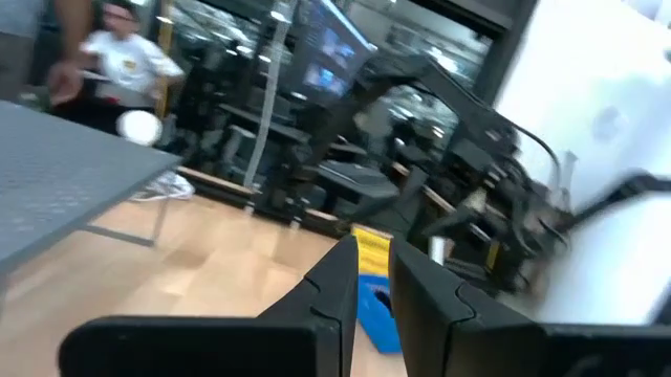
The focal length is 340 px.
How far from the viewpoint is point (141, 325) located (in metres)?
0.036

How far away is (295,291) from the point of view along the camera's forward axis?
0.069 metres

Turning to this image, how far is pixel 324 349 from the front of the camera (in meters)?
0.039

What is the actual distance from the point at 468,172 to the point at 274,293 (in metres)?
0.326

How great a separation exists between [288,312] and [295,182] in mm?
707

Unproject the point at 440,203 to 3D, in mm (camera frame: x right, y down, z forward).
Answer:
(144, 14, 478)

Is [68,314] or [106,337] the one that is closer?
[106,337]

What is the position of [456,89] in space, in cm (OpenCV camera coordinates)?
(18.9, -16.7, 54.1)

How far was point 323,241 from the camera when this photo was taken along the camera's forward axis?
757 millimetres

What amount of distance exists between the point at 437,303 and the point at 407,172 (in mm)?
442

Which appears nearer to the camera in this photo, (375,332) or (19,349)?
(19,349)

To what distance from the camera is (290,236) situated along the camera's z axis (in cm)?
72.5

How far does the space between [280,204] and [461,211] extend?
0.423 metres

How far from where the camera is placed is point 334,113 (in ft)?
2.254

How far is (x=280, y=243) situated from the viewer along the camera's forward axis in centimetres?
67.0

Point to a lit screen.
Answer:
[334,47]

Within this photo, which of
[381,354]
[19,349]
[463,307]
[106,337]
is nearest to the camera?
[106,337]

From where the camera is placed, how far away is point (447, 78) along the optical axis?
55.1cm
